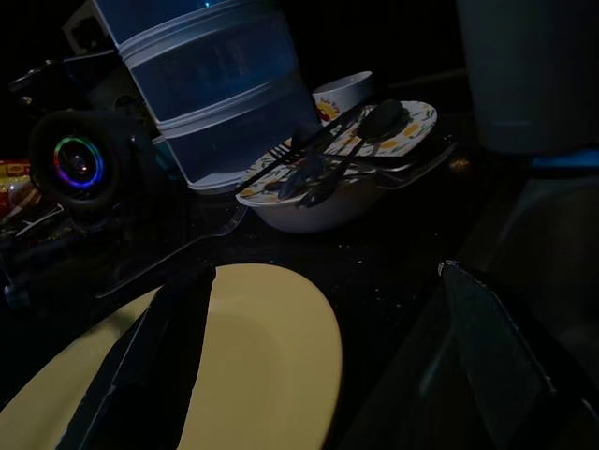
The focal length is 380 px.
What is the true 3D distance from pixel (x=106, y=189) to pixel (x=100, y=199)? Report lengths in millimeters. 17
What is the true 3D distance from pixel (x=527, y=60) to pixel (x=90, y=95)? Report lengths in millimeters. 669
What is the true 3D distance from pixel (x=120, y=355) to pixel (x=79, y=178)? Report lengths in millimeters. 564
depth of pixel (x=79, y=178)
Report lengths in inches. 21.8
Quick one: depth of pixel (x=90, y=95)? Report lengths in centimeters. 67.1
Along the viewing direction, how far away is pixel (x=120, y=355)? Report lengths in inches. 2.8
